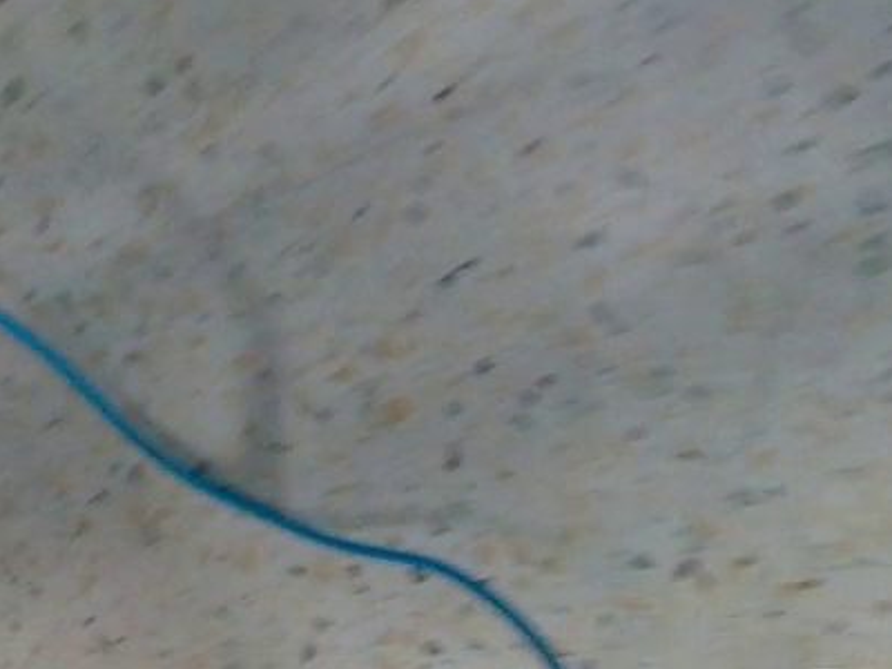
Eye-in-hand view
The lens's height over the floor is 120mm.
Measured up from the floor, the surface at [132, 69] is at 0mm.
